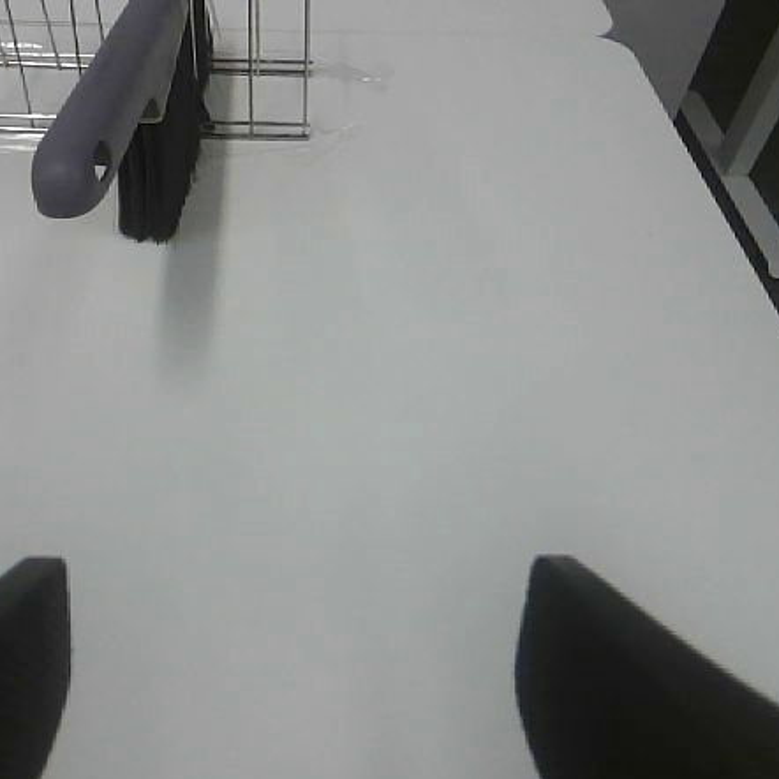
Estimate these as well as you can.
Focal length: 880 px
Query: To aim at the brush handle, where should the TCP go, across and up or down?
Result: 2.8 inches left, 2.3 inches up
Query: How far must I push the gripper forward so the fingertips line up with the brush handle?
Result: 12.3 inches
